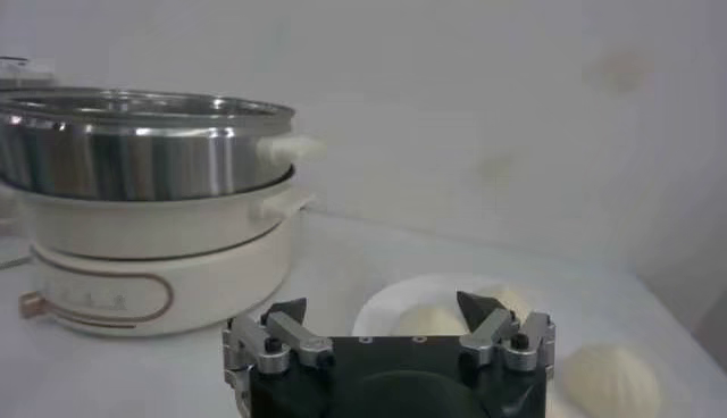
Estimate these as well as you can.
measured depth of point x=277, y=194: 40.3 cm
point x=17, y=256 z-depth: 50.3 cm
point x=150, y=316 or point x=606, y=211 nearer camera: point x=150, y=316
distance from camera to point x=409, y=124: 67.9 cm
sensor-to-point x=406, y=193 distance: 71.7 cm
point x=184, y=67 z-depth: 76.1 cm
distance from point x=150, y=316 to point x=277, y=194: 17.1 cm
